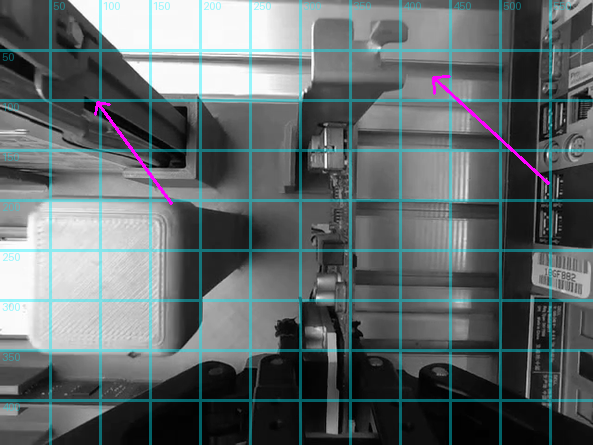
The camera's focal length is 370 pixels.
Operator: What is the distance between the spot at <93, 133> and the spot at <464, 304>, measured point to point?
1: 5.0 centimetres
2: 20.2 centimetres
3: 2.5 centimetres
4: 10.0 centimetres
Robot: 2
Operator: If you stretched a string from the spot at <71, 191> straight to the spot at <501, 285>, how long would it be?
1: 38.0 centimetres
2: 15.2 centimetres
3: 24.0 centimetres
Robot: 3
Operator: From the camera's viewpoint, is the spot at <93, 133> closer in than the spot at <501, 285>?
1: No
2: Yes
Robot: 2
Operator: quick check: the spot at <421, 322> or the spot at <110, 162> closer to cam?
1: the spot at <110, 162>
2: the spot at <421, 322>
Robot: 1
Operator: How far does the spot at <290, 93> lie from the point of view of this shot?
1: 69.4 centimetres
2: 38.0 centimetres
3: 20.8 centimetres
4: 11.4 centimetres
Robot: 3
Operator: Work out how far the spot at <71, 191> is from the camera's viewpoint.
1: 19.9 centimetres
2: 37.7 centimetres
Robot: 1
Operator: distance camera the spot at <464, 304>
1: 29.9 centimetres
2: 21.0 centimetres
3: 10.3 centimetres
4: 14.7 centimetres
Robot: 2
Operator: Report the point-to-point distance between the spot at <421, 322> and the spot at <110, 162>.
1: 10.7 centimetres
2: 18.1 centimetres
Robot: 2
